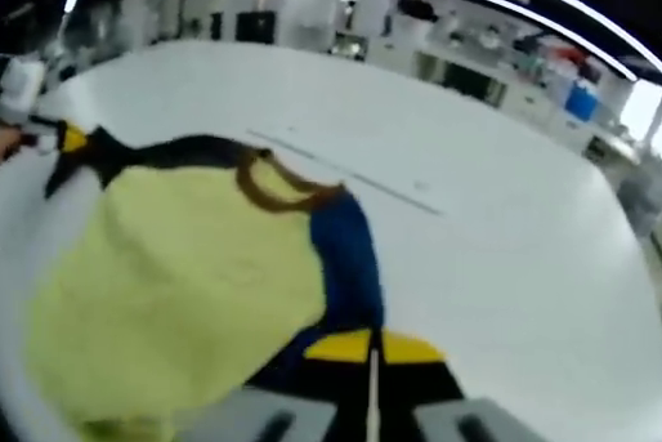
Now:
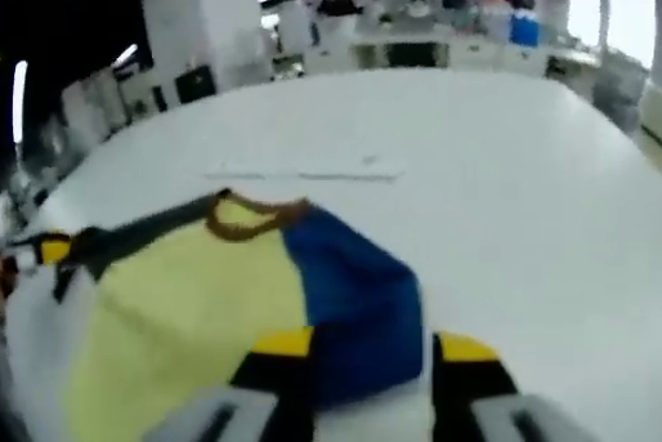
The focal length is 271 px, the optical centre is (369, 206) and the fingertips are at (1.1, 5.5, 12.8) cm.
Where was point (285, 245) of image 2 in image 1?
[309, 230]
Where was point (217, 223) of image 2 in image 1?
[248, 181]
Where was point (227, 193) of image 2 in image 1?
[267, 155]
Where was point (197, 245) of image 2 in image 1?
[222, 196]
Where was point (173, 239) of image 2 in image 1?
[198, 176]
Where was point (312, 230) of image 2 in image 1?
[339, 221]
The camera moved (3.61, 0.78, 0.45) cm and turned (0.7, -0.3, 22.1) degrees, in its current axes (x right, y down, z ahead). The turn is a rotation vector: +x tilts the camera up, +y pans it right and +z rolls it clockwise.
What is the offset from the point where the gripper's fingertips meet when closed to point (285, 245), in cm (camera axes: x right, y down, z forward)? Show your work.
Match in image 1: (309, 230)
Lens distortion: too large to triangulate
Depth by eye: about 22.5 cm
Right of the camera: about -7.3 cm
Down from the camera: about 3.4 cm
Offset = (right, down, depth) - fingertips = (-7.3, 3.4, 22.5) - (1.1, 5.5, 12.8) = (-8.4, -2.1, 9.7) cm
Would the fingertips close on that exact spot? no
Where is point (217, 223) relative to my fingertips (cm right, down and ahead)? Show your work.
Match in image 1: (248, 181)
Lens distortion: too large to triangulate
Depth by eye: about 25.9 cm
Right of the camera: about -16.4 cm
Down from the camera: about 1.9 cm
Offset = (right, down, depth) - fingertips = (-16.4, 1.9, 25.9) - (1.1, 5.5, 12.8) = (-17.5, -3.6, 13.1) cm
Would the fingertips close on that exact spot? no
